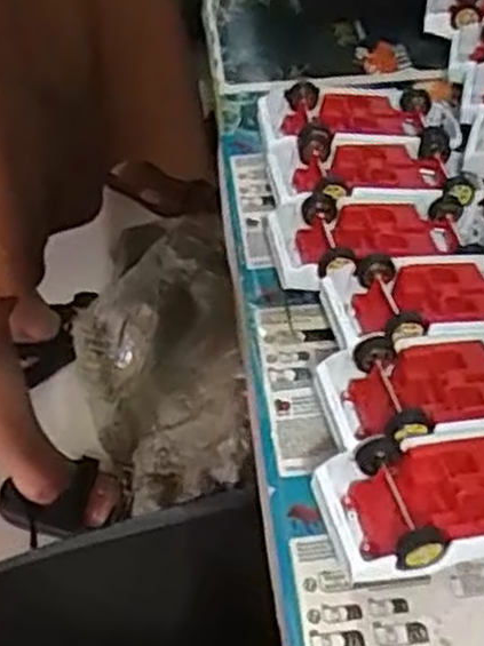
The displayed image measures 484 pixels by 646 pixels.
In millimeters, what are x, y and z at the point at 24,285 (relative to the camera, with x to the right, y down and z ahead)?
(-193, -33, 768)

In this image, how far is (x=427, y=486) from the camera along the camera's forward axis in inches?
14.51

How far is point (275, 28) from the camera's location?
667 mm

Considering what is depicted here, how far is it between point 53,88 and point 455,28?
0.31 meters

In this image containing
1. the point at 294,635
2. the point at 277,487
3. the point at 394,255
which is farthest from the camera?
the point at 394,255

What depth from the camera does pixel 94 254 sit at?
1356mm

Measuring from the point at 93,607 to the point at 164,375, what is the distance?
0.64 m

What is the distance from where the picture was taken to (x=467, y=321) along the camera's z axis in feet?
1.39

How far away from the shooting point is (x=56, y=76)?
2.191 ft

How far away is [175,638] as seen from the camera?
1.695ft

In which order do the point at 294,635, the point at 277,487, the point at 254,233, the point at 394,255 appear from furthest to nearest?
the point at 254,233 → the point at 394,255 → the point at 277,487 → the point at 294,635

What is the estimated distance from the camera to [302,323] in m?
0.47

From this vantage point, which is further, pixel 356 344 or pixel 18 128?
pixel 18 128

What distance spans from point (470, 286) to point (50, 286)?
1015 mm

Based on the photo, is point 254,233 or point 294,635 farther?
point 254,233

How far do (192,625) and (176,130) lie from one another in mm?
447

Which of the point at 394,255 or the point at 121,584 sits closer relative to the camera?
the point at 394,255

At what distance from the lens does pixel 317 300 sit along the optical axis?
47.1cm

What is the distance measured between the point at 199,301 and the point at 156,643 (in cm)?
74.8

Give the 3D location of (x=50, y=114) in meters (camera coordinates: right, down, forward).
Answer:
(-0.151, -0.165, 0.687)

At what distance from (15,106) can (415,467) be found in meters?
0.46

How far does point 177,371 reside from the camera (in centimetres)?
115.9

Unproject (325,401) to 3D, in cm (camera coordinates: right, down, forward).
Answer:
(3.9, 3.7, 39.6)
